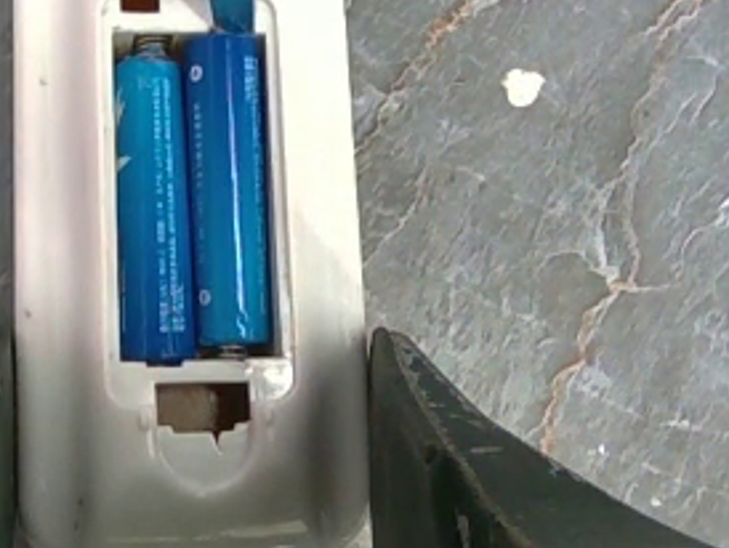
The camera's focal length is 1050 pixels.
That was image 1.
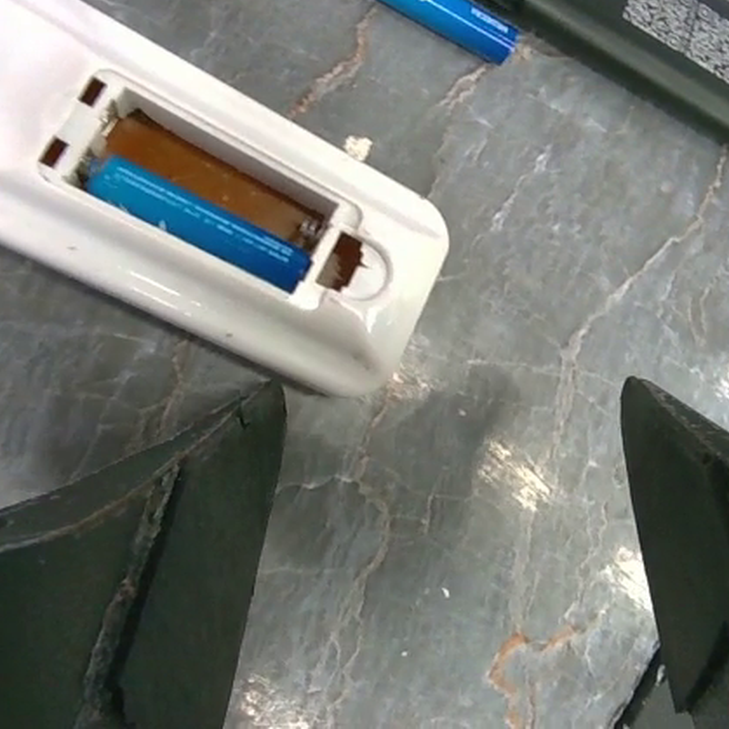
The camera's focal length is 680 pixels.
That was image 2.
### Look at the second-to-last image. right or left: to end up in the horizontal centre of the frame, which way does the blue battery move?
right

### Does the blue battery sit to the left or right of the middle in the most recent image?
left

